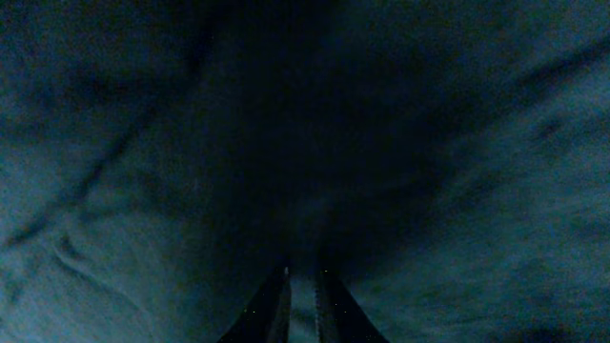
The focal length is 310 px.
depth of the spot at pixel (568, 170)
7.3 cm.
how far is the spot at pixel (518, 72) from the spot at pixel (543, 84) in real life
0.6 cm.
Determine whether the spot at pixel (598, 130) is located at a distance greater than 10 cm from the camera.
No.
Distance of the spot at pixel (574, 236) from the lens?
7.7 cm.
